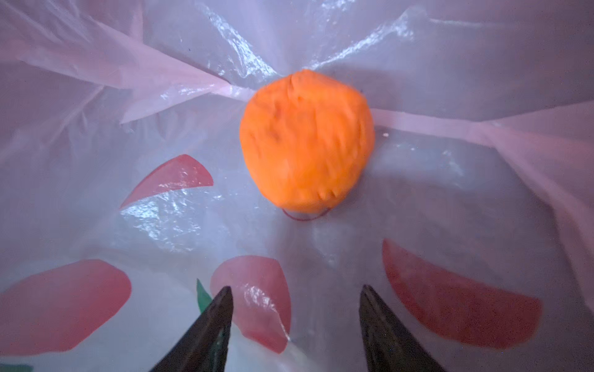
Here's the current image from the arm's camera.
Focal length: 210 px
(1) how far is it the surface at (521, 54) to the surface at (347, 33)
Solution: 0.089 meters
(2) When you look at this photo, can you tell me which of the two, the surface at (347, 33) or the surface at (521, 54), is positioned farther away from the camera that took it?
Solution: the surface at (347, 33)
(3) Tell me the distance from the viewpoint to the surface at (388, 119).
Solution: 0.120 meters
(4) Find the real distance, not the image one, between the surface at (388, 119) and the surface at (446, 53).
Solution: 0.043 meters
